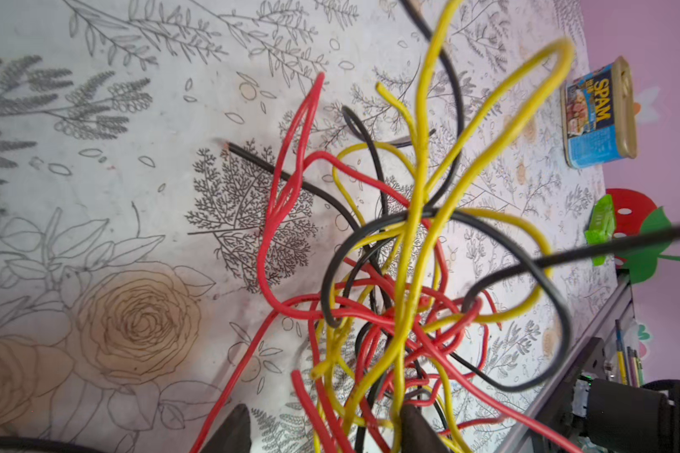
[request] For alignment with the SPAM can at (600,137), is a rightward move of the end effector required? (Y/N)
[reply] Y
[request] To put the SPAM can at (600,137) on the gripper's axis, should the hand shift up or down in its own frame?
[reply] up
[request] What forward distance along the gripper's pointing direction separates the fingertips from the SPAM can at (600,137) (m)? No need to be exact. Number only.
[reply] 0.27
